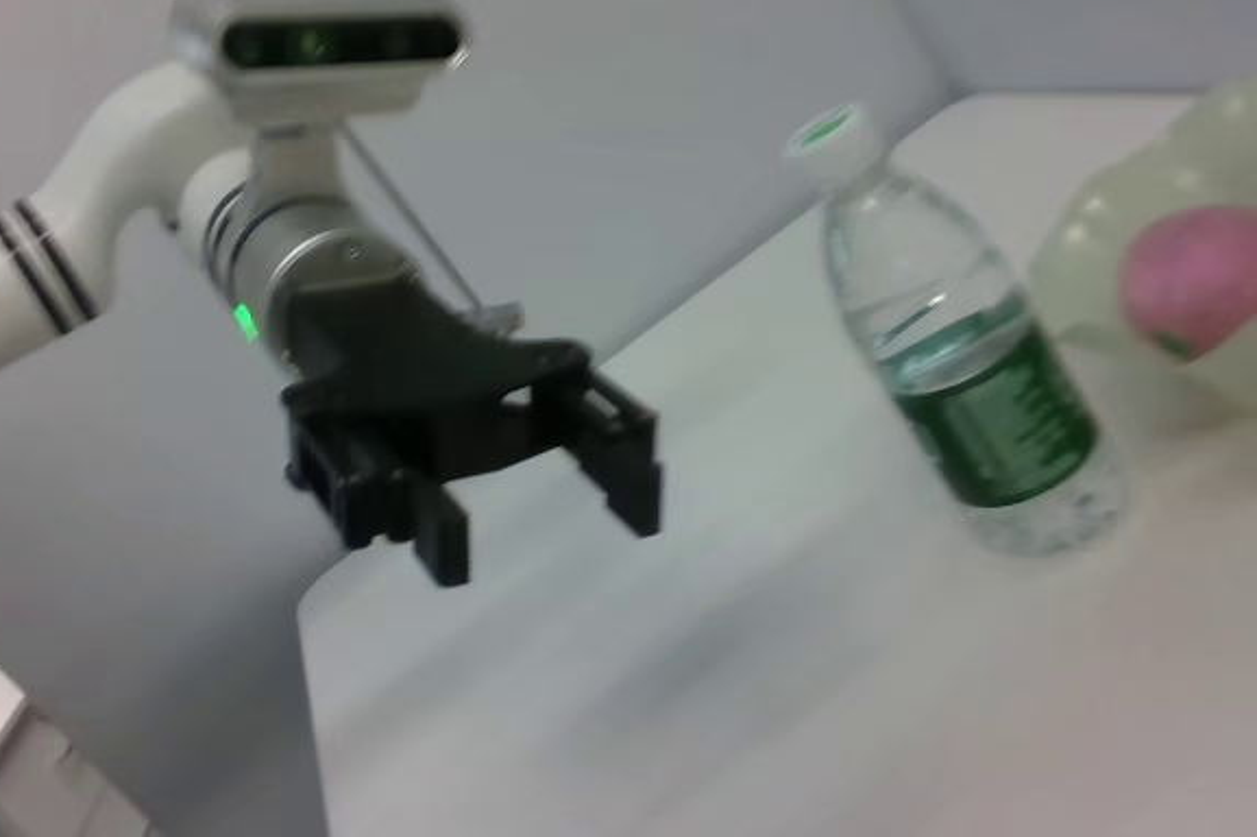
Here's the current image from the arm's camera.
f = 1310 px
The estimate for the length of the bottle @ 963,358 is 18.1 centimetres.
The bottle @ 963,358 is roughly 5.7 centimetres across.
